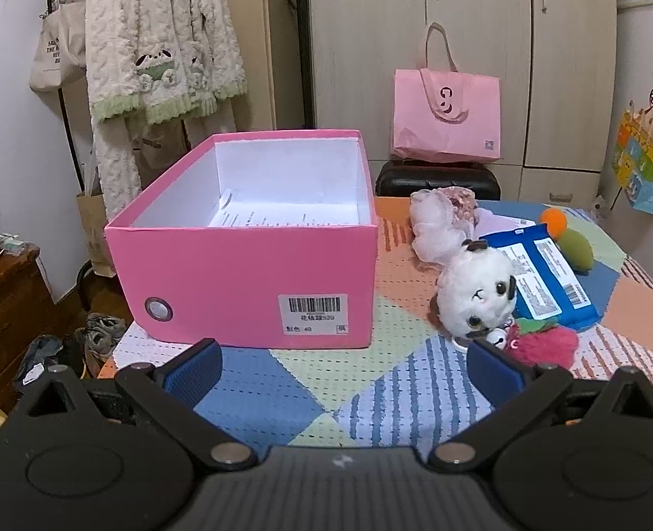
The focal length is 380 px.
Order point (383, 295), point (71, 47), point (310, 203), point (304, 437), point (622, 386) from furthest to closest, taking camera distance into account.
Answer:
point (71, 47) → point (310, 203) → point (383, 295) → point (304, 437) → point (622, 386)

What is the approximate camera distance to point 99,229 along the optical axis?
1.248 m

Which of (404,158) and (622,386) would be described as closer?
(622,386)

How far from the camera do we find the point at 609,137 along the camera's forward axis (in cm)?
102.9

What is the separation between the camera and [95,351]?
44.25 inches

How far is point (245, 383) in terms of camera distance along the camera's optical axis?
0.892 feet

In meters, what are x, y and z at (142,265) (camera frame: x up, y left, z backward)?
(-0.001, 0.139, -0.265)

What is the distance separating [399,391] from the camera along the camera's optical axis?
0.844 feet

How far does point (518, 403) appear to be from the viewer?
0.076 m

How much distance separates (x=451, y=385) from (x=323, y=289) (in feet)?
0.383

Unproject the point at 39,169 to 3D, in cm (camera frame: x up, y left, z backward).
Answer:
(34.4, 107.8, -110.0)

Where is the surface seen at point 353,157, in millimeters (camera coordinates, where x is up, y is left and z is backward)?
(143, -35, -494)

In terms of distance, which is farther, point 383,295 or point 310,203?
point 310,203

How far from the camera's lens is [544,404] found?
0.073 meters

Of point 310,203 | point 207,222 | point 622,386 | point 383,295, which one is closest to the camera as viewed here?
point 622,386

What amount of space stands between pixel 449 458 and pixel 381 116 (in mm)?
1178

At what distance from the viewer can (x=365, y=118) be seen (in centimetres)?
112.5

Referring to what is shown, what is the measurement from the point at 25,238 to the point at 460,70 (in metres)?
1.596

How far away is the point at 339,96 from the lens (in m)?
1.096

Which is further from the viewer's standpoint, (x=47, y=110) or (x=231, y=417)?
(x=47, y=110)

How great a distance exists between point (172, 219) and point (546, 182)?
1.240 metres

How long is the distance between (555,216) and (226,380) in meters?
0.419

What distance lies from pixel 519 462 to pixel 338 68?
118.0 centimetres
